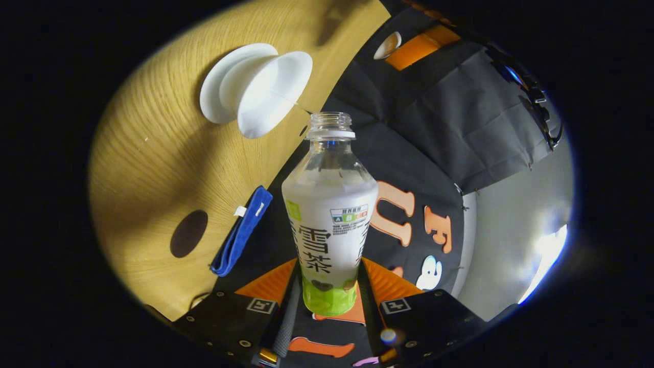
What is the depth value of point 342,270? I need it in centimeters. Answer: It's roughly 9.2 cm from the lens.
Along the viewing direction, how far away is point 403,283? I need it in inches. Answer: It's about 3.3 in away.
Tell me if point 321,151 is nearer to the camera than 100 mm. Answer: Yes
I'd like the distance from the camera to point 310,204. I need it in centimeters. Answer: Its depth is about 7.2 cm.
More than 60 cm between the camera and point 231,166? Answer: No
